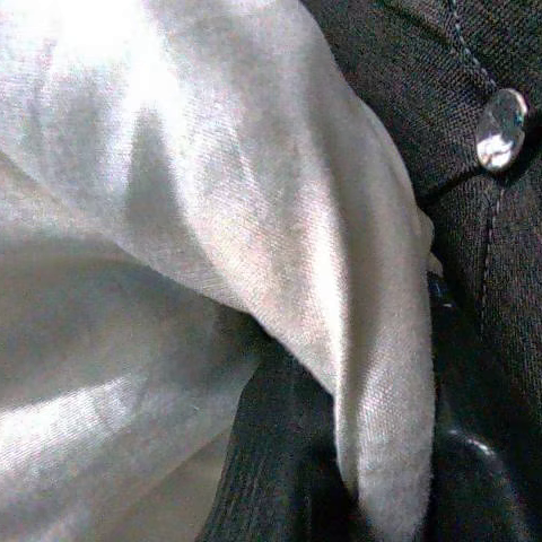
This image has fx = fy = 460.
Query: The shiny button at pixel (x=499, y=127) — how long is it? [mm]
Result: 14 millimetres
Query: Need depth of the shiny button at pixel (x=499, y=127) from the camera. [mm]
Result: 75 millimetres
